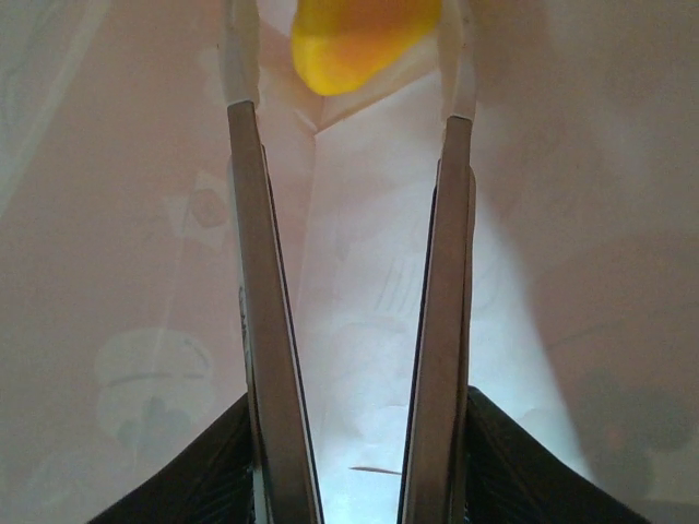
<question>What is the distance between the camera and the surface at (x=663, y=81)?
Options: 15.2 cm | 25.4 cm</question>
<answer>15.2 cm</answer>
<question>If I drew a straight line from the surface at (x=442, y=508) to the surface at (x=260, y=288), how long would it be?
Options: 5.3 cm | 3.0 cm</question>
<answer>5.3 cm</answer>
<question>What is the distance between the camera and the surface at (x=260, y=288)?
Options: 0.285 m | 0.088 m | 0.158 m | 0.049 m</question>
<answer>0.088 m</answer>
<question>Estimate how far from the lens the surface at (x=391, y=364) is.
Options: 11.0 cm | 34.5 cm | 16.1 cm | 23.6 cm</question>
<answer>23.6 cm</answer>
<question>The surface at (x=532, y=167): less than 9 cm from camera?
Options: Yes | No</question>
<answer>No</answer>
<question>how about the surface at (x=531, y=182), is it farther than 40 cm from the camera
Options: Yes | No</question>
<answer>No</answer>
